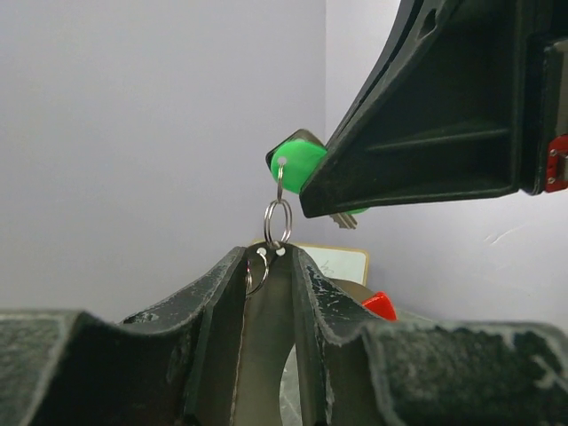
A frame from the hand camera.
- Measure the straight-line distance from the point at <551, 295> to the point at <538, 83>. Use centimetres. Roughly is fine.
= 70
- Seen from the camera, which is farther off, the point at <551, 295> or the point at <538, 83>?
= point at <551, 295>
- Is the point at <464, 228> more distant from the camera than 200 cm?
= No.
